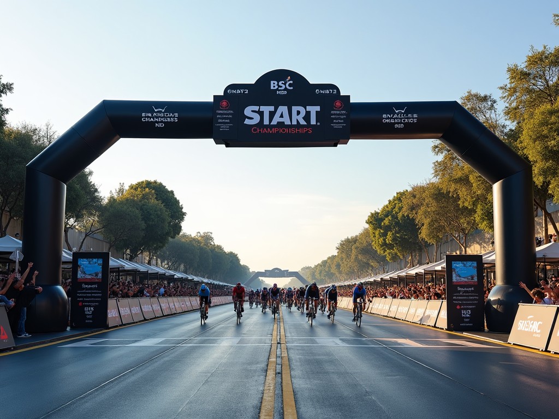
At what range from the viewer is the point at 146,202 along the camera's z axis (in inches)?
2616

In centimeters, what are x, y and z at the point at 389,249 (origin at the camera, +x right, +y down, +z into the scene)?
(1441, 518, 7700)

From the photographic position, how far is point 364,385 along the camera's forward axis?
8648 mm

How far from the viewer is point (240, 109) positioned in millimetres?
18688

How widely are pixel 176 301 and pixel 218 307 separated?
22.2 meters

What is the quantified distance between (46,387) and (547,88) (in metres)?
26.9

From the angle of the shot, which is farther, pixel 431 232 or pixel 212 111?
pixel 431 232

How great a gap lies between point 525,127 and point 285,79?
1161cm

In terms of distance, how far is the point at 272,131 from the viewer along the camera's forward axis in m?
18.5

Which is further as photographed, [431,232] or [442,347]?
[431,232]

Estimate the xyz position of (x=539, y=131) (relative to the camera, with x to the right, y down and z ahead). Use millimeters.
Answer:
(10386, -3106, 23469)

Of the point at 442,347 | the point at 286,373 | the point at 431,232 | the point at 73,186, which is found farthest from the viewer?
the point at 431,232

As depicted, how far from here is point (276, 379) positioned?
912 centimetres

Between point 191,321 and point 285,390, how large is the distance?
20475mm

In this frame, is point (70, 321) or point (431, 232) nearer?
point (70, 321)

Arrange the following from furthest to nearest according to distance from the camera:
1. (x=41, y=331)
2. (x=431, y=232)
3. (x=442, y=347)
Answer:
(x=431, y=232)
(x=41, y=331)
(x=442, y=347)

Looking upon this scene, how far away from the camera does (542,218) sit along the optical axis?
48625mm

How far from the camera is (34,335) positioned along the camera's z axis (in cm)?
1716

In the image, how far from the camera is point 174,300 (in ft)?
123

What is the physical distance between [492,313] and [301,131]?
8362 millimetres

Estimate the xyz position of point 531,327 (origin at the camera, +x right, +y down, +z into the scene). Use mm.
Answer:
(6242, 2915, 14562)

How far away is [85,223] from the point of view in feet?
200

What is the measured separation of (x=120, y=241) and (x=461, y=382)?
189 feet
